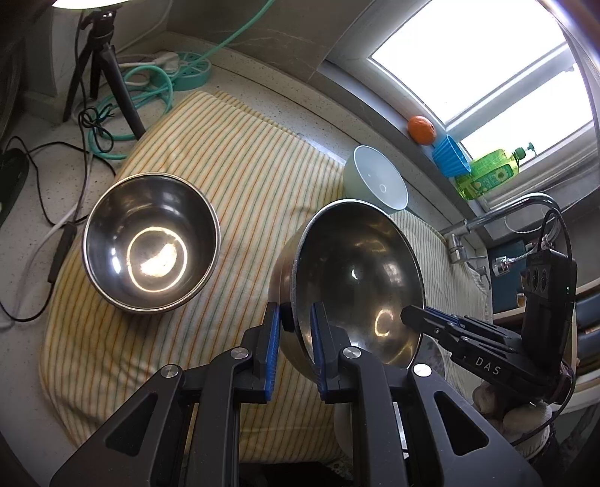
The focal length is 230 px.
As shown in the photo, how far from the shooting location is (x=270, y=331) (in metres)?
0.092

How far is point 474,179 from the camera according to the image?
0.464 meters

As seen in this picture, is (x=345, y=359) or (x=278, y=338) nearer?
(x=345, y=359)

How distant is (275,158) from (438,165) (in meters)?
0.433

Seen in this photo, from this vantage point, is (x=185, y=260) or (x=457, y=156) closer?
(x=185, y=260)

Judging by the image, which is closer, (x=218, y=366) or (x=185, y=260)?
(x=218, y=366)

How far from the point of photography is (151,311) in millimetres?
125

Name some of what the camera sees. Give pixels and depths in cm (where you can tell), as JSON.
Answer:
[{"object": "window", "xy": [480, 64]}, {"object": "tilted steel bowl", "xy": [360, 277], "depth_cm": 19.0}, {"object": "orange", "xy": [422, 129], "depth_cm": 40.6}, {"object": "pale bowl", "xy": [379, 180], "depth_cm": 33.2}, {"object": "striped cloth", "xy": [233, 157], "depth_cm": 25.6}]

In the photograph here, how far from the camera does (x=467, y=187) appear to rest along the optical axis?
0.492 meters

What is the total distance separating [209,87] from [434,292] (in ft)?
1.847

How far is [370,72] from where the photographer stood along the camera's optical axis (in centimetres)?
40.3

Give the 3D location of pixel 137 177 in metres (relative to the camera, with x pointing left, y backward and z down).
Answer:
(0.128, -0.147, -0.058)

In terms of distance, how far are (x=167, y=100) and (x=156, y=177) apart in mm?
224

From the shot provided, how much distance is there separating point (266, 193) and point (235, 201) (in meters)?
0.039

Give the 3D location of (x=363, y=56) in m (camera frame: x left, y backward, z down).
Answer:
(-0.154, -0.373, -0.443)

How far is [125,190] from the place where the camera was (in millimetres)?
143

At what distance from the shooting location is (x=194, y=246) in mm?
182

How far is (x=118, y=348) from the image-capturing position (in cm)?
14.2
